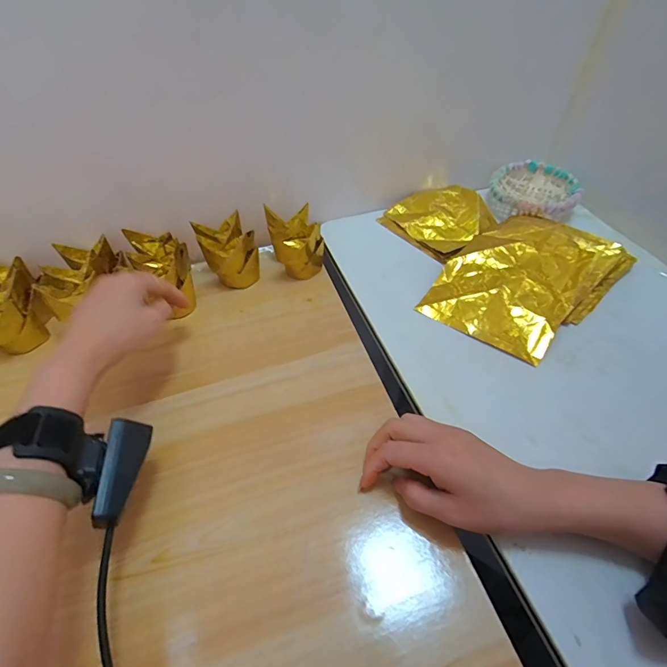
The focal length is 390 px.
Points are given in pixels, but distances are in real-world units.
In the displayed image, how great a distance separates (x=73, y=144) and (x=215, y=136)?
0.169 meters

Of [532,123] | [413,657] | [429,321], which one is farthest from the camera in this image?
[532,123]

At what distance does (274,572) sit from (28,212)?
0.475m

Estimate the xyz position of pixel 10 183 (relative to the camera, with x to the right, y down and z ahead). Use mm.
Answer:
(-366, -170, 444)

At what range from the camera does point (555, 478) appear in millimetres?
276

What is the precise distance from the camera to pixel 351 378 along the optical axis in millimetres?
388

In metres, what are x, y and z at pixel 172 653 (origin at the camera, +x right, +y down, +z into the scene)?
(-0.102, 0.203, 0.249)

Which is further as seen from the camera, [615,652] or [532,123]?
[532,123]

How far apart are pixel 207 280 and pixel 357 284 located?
189 mm

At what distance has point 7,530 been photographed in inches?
8.03

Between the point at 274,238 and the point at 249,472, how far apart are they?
0.855ft

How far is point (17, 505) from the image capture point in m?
0.215

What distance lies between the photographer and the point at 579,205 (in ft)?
1.870

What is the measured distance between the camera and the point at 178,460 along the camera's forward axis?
1.104ft

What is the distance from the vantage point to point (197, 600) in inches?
10.56

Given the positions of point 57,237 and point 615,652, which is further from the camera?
point 57,237

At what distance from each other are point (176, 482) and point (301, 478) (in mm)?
103

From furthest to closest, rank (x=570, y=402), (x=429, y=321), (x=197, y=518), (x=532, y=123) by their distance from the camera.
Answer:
1. (x=532, y=123)
2. (x=429, y=321)
3. (x=570, y=402)
4. (x=197, y=518)

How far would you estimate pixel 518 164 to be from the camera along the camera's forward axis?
23.74 inches

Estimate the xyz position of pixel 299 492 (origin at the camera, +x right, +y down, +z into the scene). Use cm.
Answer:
(-2.8, 12.9, 31.9)

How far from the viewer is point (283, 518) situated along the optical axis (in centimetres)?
30.6

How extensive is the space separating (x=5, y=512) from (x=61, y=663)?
0.117 metres

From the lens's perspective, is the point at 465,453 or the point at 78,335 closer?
the point at 465,453
